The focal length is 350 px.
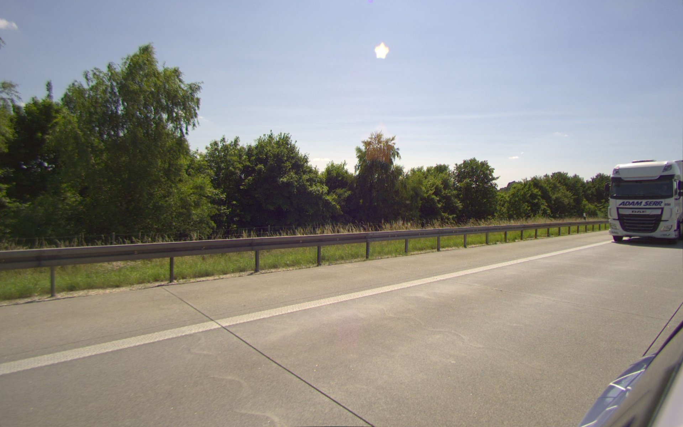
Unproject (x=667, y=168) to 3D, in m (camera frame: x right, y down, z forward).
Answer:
(14.93, -1.96, 16.32)

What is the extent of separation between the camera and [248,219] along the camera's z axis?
115 ft

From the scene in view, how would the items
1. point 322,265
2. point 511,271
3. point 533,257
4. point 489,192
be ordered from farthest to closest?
point 489,192 > point 533,257 > point 322,265 > point 511,271

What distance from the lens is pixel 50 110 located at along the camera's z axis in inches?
933

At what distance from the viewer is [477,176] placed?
2272 inches

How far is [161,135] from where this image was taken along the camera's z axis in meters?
23.2

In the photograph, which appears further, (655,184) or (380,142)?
(380,142)

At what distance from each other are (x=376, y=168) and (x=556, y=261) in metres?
27.4

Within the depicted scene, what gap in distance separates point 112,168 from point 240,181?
45.7 feet

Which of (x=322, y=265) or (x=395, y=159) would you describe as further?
(x=395, y=159)

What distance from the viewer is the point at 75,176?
706 inches

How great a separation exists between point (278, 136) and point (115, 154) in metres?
16.5

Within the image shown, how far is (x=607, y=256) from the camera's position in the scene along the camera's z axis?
38.2 feet

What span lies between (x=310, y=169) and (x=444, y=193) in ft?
73.8

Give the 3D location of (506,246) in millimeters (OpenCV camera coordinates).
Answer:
(6762, 1304, 14574)

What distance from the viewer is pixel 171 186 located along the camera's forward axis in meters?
21.5

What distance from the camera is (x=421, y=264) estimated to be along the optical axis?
32.1ft

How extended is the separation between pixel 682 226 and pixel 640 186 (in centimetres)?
252

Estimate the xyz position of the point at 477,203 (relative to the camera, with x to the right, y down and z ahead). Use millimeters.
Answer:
(21517, -1458, 55959)

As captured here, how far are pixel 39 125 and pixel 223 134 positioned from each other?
14388mm

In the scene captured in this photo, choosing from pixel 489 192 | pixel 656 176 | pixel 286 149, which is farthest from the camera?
pixel 489 192

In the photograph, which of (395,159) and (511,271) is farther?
(395,159)

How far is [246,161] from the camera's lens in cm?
3356
